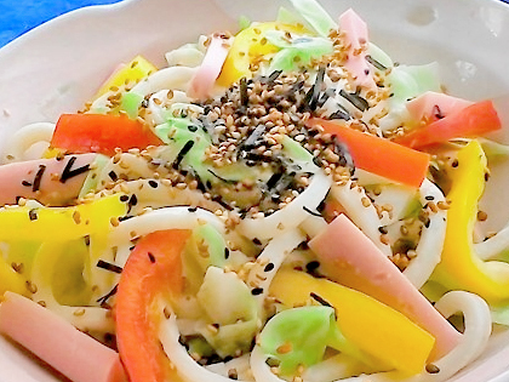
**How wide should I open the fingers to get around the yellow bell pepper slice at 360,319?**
0.013 m

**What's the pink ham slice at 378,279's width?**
0.011 m

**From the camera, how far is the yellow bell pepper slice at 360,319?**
0.362 m

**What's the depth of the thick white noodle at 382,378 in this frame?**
0.361 m

